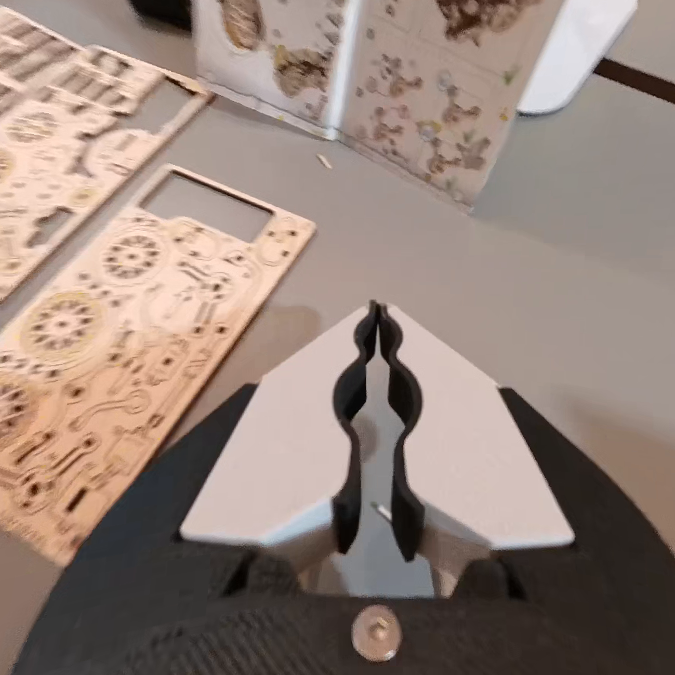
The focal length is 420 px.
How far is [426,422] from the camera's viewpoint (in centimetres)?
8.3

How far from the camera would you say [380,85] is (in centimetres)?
20.2

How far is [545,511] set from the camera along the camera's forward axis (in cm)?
6.4

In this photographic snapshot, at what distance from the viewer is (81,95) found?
265 mm

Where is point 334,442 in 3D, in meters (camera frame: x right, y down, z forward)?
(0.001, 0.020, 0.080)

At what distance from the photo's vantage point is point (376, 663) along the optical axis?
4.7 cm

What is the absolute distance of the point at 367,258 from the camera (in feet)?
0.652

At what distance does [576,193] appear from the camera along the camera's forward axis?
205mm

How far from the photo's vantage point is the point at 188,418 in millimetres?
172

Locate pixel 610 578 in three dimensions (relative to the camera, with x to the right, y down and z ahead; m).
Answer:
(0.039, 0.034, 0.055)

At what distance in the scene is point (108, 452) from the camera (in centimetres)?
16.7

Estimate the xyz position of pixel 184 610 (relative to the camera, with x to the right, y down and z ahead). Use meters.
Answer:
(-0.019, 0.036, 0.057)
